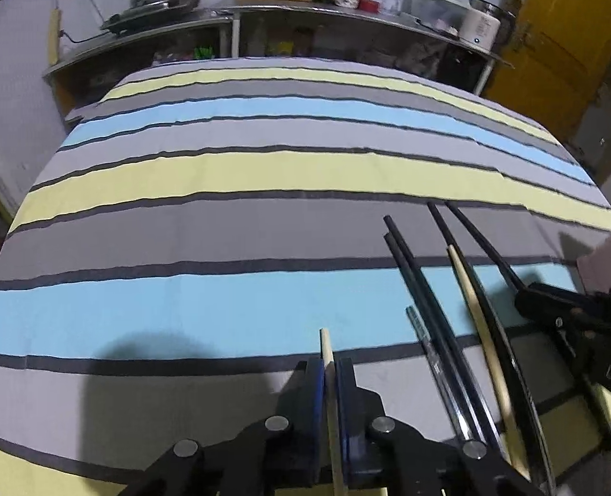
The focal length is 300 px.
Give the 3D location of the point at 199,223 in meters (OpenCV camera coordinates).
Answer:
(-0.062, -0.016, 0.164)

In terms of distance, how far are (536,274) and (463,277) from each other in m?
0.075

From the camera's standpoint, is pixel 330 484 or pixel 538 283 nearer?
pixel 330 484

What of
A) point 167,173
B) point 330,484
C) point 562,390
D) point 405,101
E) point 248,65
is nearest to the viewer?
point 330,484

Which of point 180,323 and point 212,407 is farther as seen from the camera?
point 180,323

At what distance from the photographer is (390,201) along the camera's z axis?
0.190m

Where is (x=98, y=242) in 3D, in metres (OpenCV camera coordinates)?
(-0.129, -0.009, 0.150)

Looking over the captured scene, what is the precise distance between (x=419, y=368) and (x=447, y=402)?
0.023 m

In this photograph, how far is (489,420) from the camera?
4.21 inches

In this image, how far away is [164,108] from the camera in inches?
9.84

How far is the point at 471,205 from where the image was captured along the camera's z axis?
0.654 ft

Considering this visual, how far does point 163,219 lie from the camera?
0.164m

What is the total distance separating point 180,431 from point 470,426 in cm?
13.6

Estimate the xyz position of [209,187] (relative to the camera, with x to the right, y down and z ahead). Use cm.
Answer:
(-6.3, -4.0, 18.2)

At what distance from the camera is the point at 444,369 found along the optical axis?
125mm

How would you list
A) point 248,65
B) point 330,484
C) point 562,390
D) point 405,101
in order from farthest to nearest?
1. point 248,65
2. point 405,101
3. point 562,390
4. point 330,484

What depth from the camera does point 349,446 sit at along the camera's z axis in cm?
6.6

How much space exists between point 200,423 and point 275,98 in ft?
0.909

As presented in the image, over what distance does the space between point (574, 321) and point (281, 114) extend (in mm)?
268

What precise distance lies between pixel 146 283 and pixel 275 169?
0.112 meters

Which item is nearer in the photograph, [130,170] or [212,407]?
[212,407]

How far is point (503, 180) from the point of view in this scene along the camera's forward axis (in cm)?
23.3

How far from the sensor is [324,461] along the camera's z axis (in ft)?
0.315
